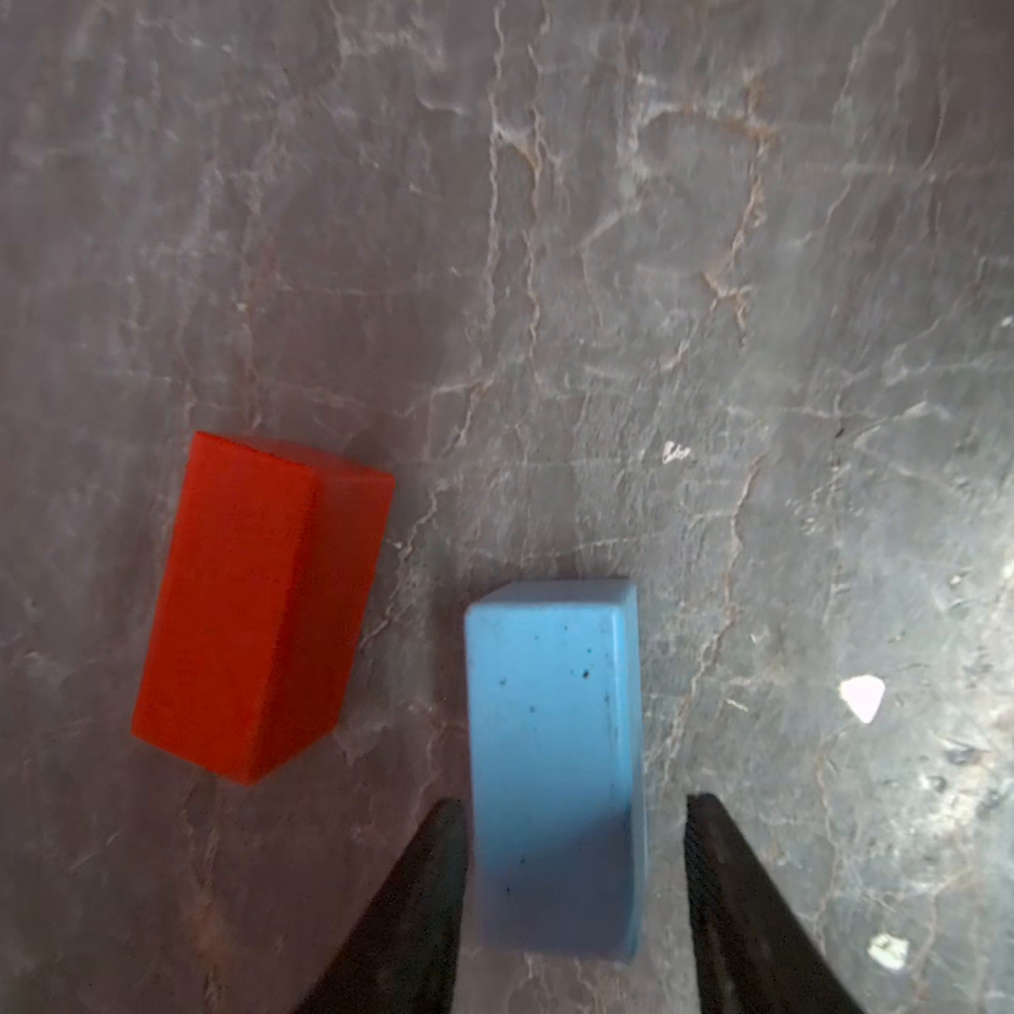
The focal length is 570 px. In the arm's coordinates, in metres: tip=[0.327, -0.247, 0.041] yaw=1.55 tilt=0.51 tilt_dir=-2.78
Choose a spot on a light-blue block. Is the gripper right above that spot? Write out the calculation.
Light-blue block: pixel (553, 747)
Spot straight below the gripper: (580, 815)
Error right in the picture ≈ -0.005 m
Error up in the picture ≈ 0.011 m
Picture right, in the arm's axes = (cos(yaw), sin(yaw)) = (cos(1.55), sin(1.55)) = (0.021, 1.000)
Picture up, in the arm's axes = (-sin(yaw), cos(yaw)) = (-1.000, 0.021)
Move = error right × picture right + error up × picture up = -0.005 × (0.021, 1.000) + 0.011 × (-1.000, 0.021) = (-0.011, -0.005) m
New position = tip + move = (0.327, -0.247) + (-0.011, -0.005) = (0.316, -0.252) m
Length of the move = √((-0.011)² + (-0.005)²) = 0.012 m
Lined up (within 0.02 m)? 0.012 < 0.02, so yes
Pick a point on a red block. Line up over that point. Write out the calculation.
Red block: pixel (257, 605)
Spot straight below the gripper: (580, 815)
Error right in the picture ≈ -0.062 m
Error up in the picture ≈ 0.033 m
Picture right, in the arm's axes = (cos(yaw), sin(yaw)) = (cos(1.55), sin(1.55)) = (0.021, 1.000)
Picture up, in the arm's axes = (-sin(yaw), cos(yaw)) = (-1.000, 0.021)
Move = error right × picture right + error up × picture up = -0.062 × (0.021, 1.000) + 0.033 × (-1.000, 0.021) = (-0.034, -0.061) m
New position = tip + move = (0.327, -0.247) + (-0.034, -0.061) = (0.293, -0.308) m
Length of the move = √((-0.034)² + (-0.061)²) = 0.070 m
Lined up already (within 0.02 m)? 0.070 ≥ 0.02, so no
